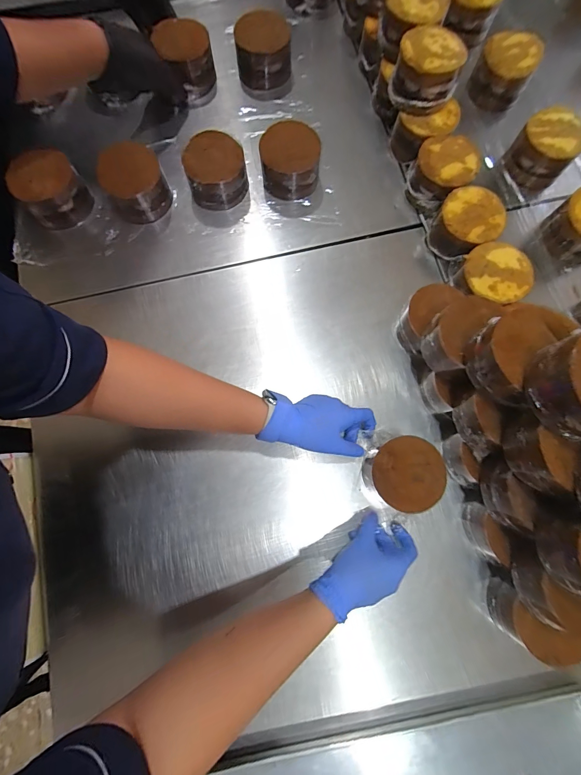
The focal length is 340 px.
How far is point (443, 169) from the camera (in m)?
0.526
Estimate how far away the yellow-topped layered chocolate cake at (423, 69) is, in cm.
52.4
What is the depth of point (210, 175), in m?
0.536
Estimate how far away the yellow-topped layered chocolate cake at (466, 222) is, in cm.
54.0
